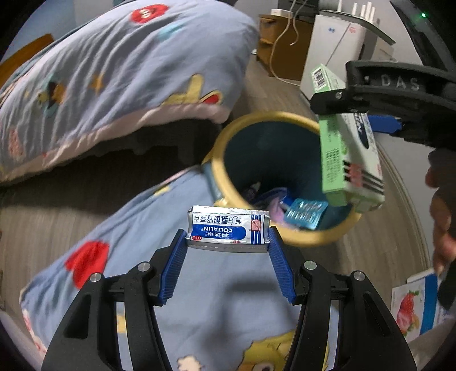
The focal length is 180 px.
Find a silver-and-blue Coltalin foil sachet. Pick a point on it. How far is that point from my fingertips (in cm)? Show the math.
Where the fingertips would meet: at (227, 234), depth ≈ 13.1 cm
Silver-and-blue Coltalin foil sachet: at (228, 228), depth ≈ 11.5 cm
Ahead = object depth - fingertip depth = 11.5 - 13.1 = -1.6 cm
Right of the fingertips ≈ 0.0 cm
Down from the fingertips ≈ -0.8 cm
Distance = √(ahead² + right² + down²) = √((-1.6)² + 0.0² + (-0.8)²) = 1.8 cm
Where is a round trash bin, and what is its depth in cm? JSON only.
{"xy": [284, 120], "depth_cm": 32.1}
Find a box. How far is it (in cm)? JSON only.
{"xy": [351, 159], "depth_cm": 10.1}
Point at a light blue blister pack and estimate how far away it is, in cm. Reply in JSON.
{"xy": [304, 213], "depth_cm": 34.8}
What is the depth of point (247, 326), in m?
0.152
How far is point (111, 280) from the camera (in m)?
0.063
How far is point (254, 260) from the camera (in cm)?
19.7
